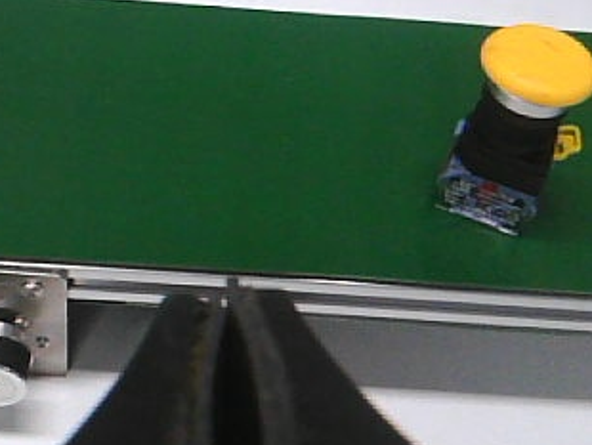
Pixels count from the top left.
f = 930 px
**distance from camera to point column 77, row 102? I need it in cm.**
Around 37.4 cm.

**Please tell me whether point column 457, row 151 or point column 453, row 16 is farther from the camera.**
My answer is point column 453, row 16.

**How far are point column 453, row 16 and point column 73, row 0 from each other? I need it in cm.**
I get 24.2 cm.

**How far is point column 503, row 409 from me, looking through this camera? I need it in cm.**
That's 39.6 cm.

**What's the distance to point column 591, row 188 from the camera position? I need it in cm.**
About 38.1 cm from the camera.

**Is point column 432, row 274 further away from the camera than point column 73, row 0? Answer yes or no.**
no

